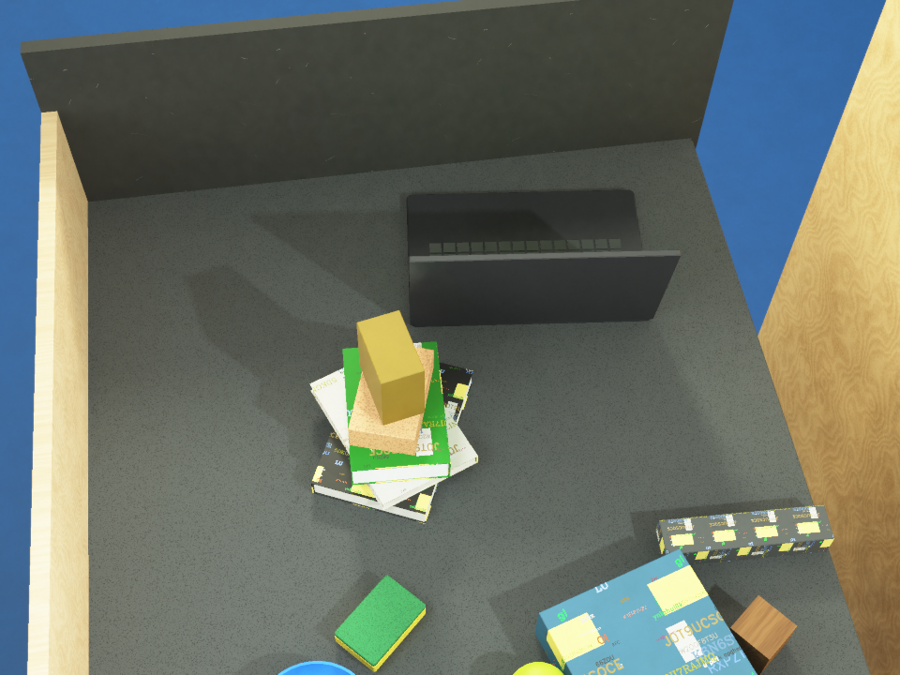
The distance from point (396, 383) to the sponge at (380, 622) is 0.28m.
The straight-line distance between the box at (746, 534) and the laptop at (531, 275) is 0.40m.
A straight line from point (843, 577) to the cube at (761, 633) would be 0.79m long.
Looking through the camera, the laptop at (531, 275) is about 1.60m away.
